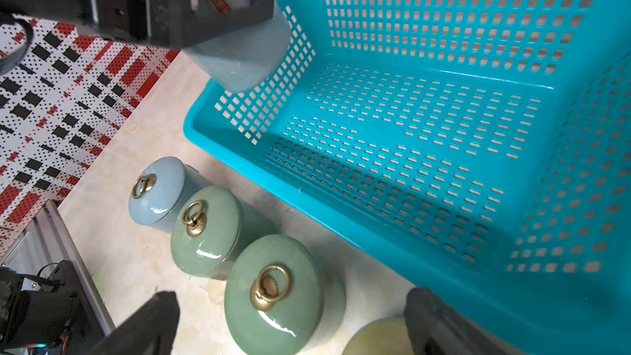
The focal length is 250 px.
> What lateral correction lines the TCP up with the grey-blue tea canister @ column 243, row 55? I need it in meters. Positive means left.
0.033
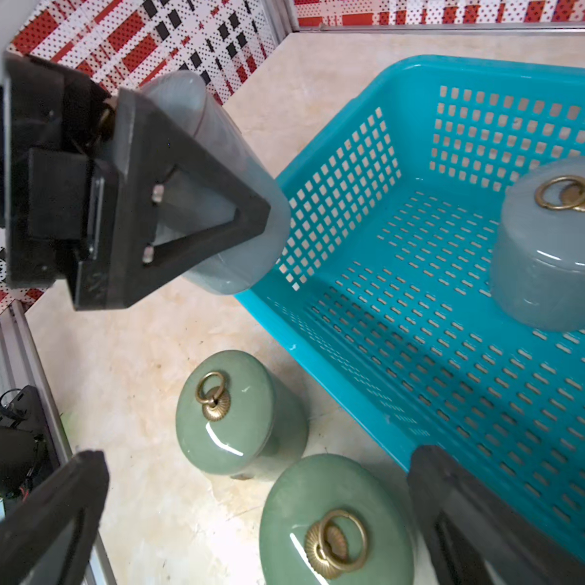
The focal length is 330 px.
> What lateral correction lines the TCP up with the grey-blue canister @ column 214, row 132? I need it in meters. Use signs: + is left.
0.017
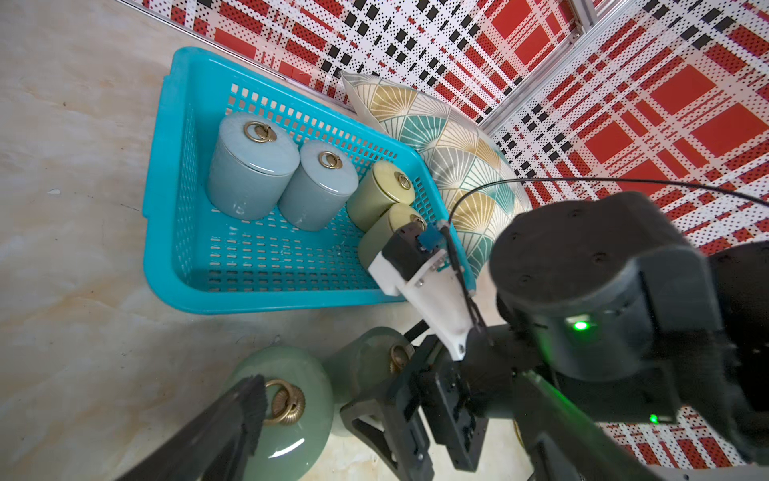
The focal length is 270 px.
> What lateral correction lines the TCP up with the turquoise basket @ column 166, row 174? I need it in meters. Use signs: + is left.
0.156
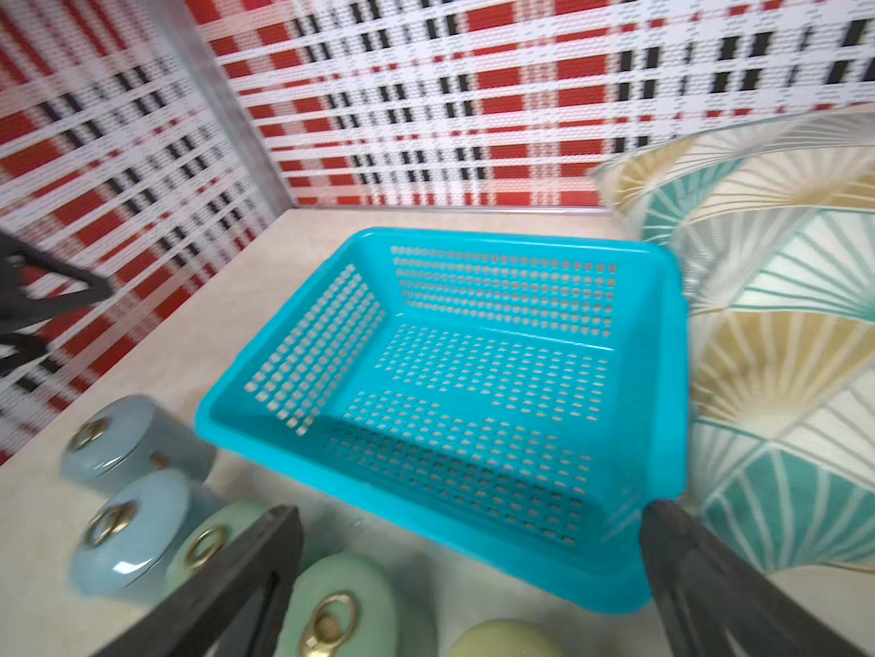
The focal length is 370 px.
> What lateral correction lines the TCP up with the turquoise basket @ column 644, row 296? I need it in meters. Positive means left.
-0.161
